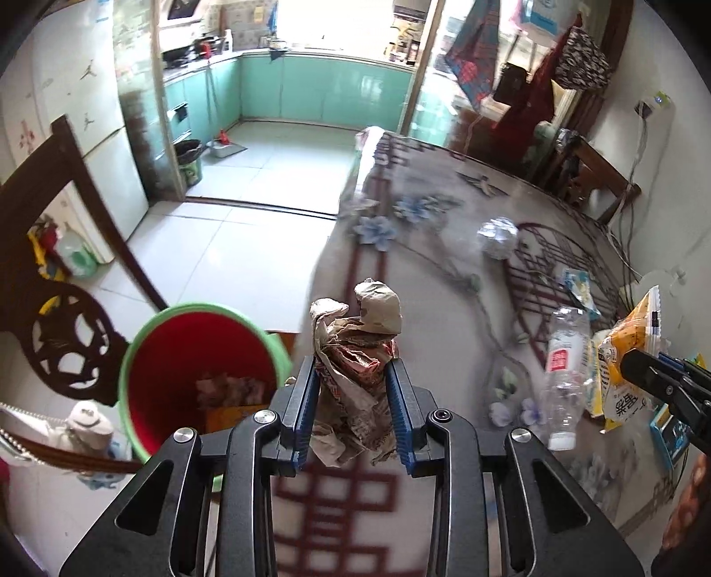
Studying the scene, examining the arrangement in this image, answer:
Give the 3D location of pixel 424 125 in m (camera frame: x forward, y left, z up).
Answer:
(0.990, -0.319, 0.716)

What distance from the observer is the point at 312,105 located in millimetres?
2088

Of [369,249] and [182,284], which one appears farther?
[182,284]

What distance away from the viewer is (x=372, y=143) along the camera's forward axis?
1.714ft

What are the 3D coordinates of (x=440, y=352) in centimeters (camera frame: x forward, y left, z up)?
(26.8, -9.3, -6.3)

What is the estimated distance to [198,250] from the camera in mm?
1213

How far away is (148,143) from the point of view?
1.08 metres

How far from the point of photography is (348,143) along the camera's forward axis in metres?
2.08

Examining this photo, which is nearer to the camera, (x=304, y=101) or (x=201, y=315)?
(x=201, y=315)

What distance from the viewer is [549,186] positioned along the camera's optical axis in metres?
0.89

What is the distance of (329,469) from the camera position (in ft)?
0.62

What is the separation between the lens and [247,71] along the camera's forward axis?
1.75m

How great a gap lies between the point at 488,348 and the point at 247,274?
1.10 metres

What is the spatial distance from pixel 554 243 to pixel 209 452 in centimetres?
62.3

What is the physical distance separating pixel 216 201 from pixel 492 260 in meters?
1.56

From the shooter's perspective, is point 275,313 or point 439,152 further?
point 275,313

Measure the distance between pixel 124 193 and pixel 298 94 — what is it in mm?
1753

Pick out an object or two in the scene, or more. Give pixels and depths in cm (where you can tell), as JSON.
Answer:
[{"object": "dark wooden chair", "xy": [53, 311]}, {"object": "crushed clear bottle", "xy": [562, 369]}, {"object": "floral table cover", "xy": [422, 249], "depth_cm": 35.2}, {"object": "tiled kitchen floor", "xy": [285, 171], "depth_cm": 168.8}, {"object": "foil ball", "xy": [498, 233], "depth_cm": 34.2}]
